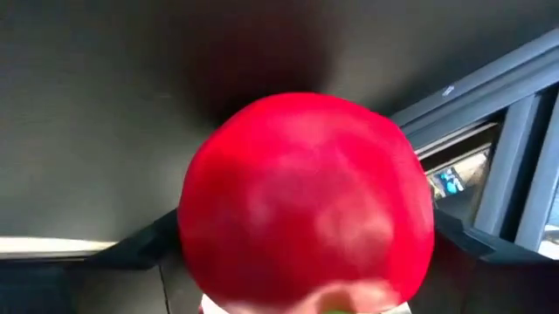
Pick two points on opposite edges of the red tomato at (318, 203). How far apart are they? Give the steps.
Real size ~ 6.2 cm
Edges: (180, 203), (431, 203)
Apparent size = 431 - 180 = 251 px
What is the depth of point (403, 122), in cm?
13.0
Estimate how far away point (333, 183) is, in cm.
6.2
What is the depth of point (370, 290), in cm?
6.2
